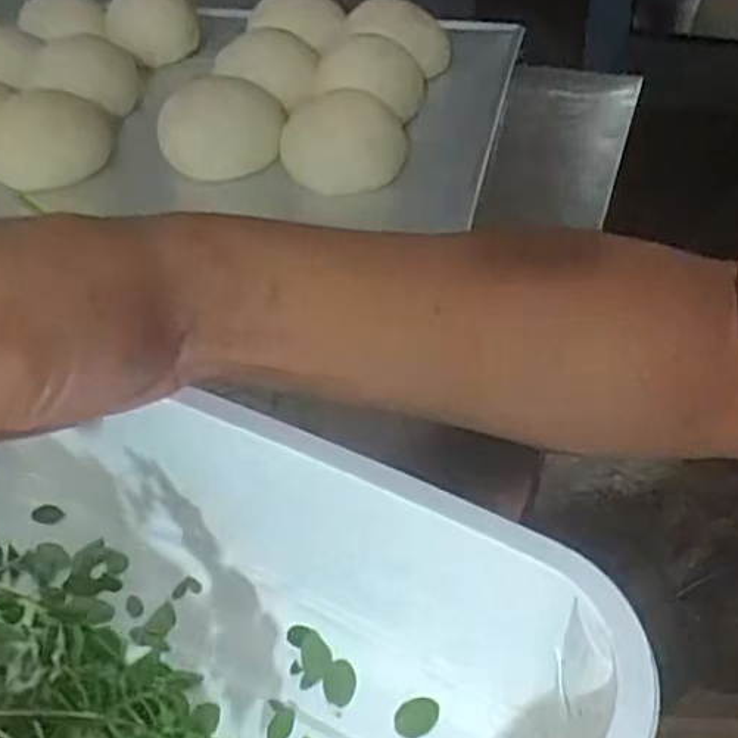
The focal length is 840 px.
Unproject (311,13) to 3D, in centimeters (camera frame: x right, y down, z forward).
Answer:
(-3.9, -24.4, 58.6)

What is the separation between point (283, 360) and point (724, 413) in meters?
0.182

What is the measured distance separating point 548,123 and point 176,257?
37.1cm

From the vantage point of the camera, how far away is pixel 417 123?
1.800 ft

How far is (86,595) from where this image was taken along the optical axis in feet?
1.072

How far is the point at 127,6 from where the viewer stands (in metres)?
0.634

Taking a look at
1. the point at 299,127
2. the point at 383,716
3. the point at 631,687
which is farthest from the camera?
the point at 299,127

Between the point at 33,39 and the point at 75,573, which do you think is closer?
the point at 75,573

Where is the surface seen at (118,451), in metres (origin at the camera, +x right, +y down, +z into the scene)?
(-0.094, 0.031, 0.316)

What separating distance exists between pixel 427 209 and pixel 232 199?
0.403 ft

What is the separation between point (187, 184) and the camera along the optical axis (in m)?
0.530

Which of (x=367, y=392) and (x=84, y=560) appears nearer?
(x=367, y=392)

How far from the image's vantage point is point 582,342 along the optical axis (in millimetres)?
324

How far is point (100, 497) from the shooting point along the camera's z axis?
1.146 feet

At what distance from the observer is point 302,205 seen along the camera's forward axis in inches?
20.73

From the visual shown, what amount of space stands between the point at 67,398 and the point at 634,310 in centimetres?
21.5

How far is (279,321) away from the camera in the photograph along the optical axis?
0.274 m

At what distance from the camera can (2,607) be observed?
0.675 ft

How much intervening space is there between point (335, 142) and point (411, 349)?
24.8 centimetres

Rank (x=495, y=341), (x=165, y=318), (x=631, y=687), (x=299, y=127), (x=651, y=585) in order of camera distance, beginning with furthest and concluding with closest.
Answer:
(x=651, y=585), (x=299, y=127), (x=495, y=341), (x=165, y=318), (x=631, y=687)

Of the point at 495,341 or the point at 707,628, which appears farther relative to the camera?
the point at 707,628

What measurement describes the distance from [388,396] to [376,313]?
3.5 centimetres

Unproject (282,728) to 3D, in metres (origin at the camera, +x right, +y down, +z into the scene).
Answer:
(-0.029, 0.122, 0.282)
